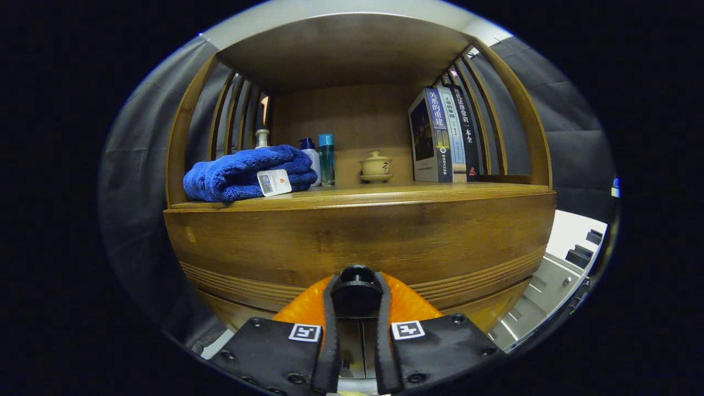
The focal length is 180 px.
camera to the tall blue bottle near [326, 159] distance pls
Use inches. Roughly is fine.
Roughly 17 in
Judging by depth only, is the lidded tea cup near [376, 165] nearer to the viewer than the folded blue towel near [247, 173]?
Nope
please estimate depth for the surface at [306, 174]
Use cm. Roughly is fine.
Roughly 27 cm
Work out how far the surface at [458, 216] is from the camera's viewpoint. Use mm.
Roughly 136 mm
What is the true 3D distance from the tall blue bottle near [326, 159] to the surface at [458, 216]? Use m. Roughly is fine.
Roughly 0.35 m
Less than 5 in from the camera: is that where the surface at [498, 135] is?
Nope
